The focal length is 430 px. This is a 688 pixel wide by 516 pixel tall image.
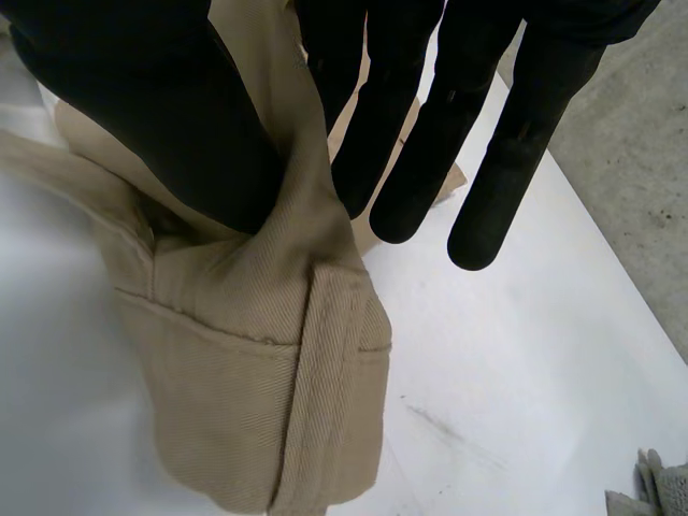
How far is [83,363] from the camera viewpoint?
0.152 metres

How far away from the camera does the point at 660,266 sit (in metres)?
0.569

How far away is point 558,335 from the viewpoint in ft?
1.202

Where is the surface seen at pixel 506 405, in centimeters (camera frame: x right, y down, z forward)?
(10.9, 9.9, 27.6)

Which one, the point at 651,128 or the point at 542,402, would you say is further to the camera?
the point at 651,128

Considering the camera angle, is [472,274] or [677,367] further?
[677,367]

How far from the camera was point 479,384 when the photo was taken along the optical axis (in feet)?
0.885

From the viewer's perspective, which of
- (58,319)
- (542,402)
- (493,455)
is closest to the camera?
(58,319)

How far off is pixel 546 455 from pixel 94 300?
0.282 metres

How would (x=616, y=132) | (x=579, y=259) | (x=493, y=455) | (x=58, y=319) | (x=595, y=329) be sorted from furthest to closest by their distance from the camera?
1. (x=616, y=132)
2. (x=579, y=259)
3. (x=595, y=329)
4. (x=493, y=455)
5. (x=58, y=319)

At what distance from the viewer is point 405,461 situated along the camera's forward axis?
20.9 cm

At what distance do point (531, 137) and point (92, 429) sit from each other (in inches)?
6.61

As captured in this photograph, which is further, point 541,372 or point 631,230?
point 631,230

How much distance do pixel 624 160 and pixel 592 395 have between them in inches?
14.77

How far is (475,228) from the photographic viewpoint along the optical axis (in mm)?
120

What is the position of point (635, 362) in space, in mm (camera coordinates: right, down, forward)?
(318, 116, 450)

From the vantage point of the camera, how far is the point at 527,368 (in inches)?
12.27

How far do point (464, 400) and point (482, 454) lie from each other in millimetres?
30

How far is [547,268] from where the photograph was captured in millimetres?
422

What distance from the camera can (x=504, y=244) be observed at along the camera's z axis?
1.265ft

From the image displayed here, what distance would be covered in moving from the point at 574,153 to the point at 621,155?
0.060 m

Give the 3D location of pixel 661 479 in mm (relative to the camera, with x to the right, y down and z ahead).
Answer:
(239, 168, 313)

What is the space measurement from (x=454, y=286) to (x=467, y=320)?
0.026 metres
